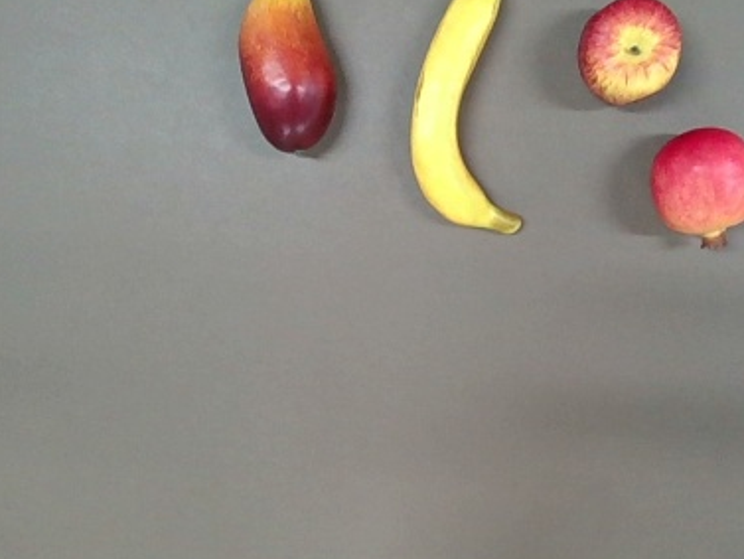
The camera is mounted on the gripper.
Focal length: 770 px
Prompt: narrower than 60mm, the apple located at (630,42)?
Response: No.

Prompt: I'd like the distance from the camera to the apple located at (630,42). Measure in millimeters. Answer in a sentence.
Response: In this image, the depth of the apple located at (630,42) is roughly 523mm.

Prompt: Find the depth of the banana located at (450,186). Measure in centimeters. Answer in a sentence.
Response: Along the camera's viewing axis, the banana located at (450,186) is 58.0cm out.

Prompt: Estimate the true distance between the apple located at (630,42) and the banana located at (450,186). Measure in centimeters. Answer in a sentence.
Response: The estimated distance from the banana located at (450,186) to the apple located at (630,42) is 16.1cm.

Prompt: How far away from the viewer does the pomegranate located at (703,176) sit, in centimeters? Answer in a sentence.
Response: Looking through the camera, the pomegranate located at (703,176) is about 53.2cm away.

